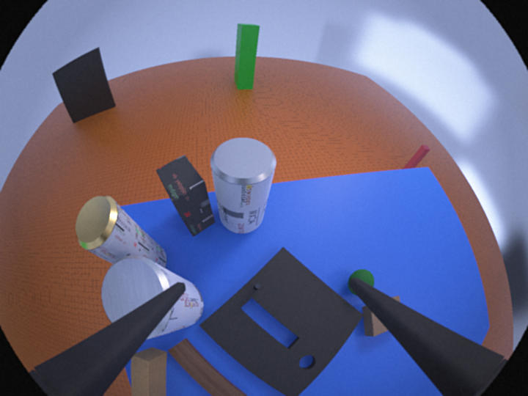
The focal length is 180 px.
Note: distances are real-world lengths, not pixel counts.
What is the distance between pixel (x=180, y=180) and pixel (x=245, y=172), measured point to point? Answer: around 7.3 centimetres
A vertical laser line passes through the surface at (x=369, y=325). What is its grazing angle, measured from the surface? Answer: around 2 deg
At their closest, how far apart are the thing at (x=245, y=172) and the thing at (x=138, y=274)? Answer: around 9.2 centimetres
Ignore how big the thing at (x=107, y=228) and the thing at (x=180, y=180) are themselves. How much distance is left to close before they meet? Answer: around 4.7 centimetres
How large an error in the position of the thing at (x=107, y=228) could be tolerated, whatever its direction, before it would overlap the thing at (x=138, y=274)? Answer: around 1.3 centimetres
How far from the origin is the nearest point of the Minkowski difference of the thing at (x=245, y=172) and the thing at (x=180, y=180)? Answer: around 0.9 centimetres
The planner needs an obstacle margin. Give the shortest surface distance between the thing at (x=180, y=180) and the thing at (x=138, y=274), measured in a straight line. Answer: around 6.3 centimetres
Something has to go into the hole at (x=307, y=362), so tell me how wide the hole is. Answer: around 2.2 centimetres
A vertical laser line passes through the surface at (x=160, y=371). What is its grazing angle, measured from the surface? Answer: around 0 deg
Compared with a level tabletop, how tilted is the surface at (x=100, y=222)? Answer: around 0 deg
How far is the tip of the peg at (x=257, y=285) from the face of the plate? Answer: around 2.7 centimetres
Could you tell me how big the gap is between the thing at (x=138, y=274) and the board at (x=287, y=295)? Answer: around 0.6 centimetres
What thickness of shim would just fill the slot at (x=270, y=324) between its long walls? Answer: around 2.0 centimetres
